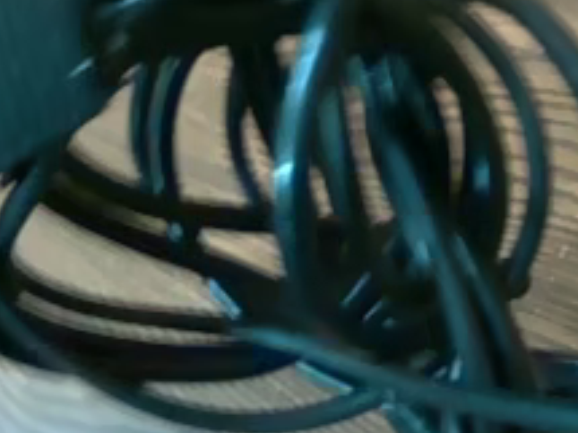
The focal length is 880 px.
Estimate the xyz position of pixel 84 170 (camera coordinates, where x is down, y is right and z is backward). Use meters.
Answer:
(-0.006, -0.027, -0.114)

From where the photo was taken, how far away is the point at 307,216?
0.106 m

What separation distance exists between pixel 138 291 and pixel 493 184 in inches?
10.71

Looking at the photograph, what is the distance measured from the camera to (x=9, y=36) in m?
0.093

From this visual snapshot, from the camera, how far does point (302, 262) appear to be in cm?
10.9

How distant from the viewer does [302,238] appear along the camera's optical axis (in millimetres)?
107

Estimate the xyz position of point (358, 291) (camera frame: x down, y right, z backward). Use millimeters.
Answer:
(10, 9, -117)

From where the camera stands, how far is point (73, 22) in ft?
0.306

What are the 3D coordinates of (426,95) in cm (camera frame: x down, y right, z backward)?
(-1.6, 1.8, -11.6)

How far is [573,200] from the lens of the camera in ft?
0.737

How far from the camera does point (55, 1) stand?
9.2 centimetres

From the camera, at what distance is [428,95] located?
0.116 meters

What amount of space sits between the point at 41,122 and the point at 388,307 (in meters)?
0.052

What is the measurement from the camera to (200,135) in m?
0.361

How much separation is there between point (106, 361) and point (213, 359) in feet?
0.052

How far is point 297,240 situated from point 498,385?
0.032 m
